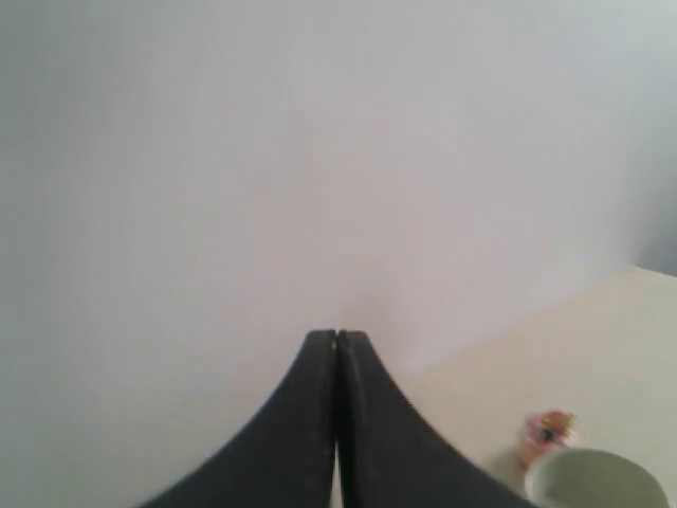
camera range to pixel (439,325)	81.2cm.
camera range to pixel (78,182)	49.2cm.
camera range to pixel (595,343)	82.0cm.
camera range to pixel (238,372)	64.7cm.
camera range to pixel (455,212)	76.1cm.
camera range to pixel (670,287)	94.8cm.
